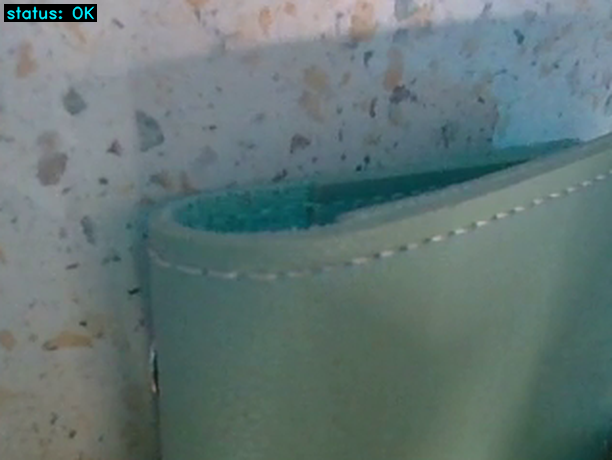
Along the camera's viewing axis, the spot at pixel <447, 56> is 4 inches out.
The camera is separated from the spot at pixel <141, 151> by 3 inches.
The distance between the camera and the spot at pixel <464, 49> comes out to 4 inches.
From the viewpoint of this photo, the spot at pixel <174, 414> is 3 inches away.
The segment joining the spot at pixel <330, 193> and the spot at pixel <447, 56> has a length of 1 inch.
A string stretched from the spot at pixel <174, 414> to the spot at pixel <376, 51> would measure 2 inches.
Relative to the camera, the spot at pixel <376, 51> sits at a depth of 3 inches.
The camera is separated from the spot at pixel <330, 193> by 3 inches.
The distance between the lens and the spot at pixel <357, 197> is 4 inches.
